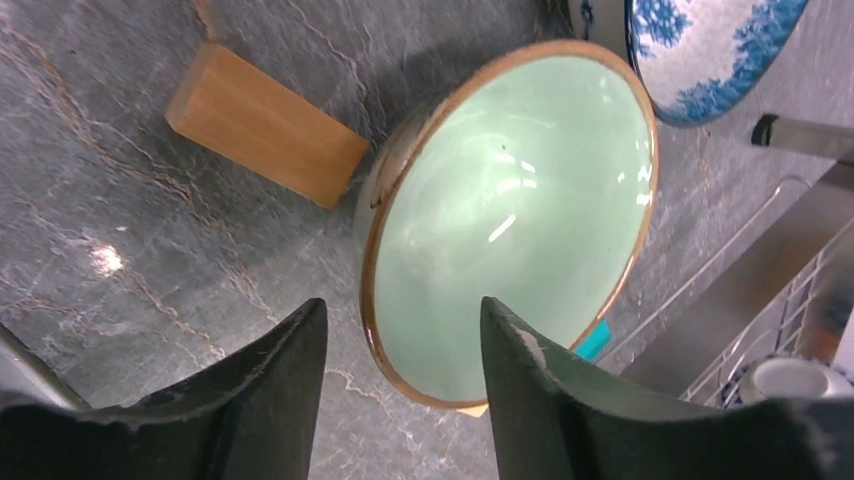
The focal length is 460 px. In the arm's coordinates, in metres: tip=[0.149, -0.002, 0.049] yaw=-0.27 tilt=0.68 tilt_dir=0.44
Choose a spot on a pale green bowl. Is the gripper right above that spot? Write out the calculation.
Pale green bowl: pixel (506, 204)
Spot straight below the gripper: (401, 309)
Offset right in the picture ≈ 0.058 m
Offset up in the picture ≈ 0.018 m
Picture right, in the arm's axes = (cos(yaw), sin(yaw)) = (cos(-0.27), sin(-0.27)) = (0.964, -0.267)
Picture up, in the arm's axes = (-sin(yaw), cos(yaw)) = (0.267, 0.964)
Move = offset right × picture right + offset up × picture up = 0.058 × (0.964, -0.267) + 0.018 × (0.267, 0.964) = (0.061, 0.002) m
Goal = tip + move = (0.149, -0.002) + (0.061, 0.002) = (0.210, 0.000) m
Length of the move = √(0.061² + 0.002²) = 0.061 m
Lined up (within 0.02 m)? 0.061 ≥ 0.02, so no
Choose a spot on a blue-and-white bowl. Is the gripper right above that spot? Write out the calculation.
Blue-and-white bowl: pixel (698, 42)
Spot straight below the gripper: (401, 309)
Offset right in the picture ≈ 0.159 m
Offset up in the picture ≈ 0.075 m
Picture right, in the arm's axes = (cos(yaw), sin(yaw)) = (cos(-0.27), sin(-0.27)) = (0.964, -0.267)
Picture up, in the arm's axes = (-sin(yaw), cos(yaw)) = (0.267, 0.964)
Move = offset right × picture right + offset up × picture up = 0.159 × (0.964, -0.267) + 0.075 × (0.267, 0.964) = (0.173, 0.030) m
Goal = tip + move = (0.149, -0.002) + (0.173, 0.030) = (0.322, 0.028) m
Length of the move = √(0.173² + 0.030²) = 0.176 m
Lined up (within 0.02 m)? 0.176 ≥ 0.02, so no
